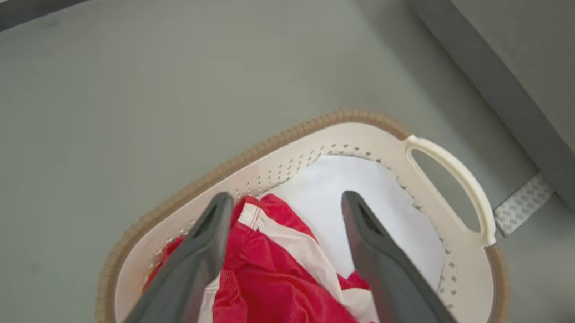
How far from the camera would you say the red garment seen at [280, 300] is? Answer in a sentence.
The camera is separated from the red garment seen at [280, 300] by 24.1cm.
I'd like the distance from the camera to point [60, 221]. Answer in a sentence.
Looking through the camera, point [60, 221] is about 32.1cm away.
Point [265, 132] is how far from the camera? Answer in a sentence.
The camera sees point [265, 132] at a depth of 40.2cm.
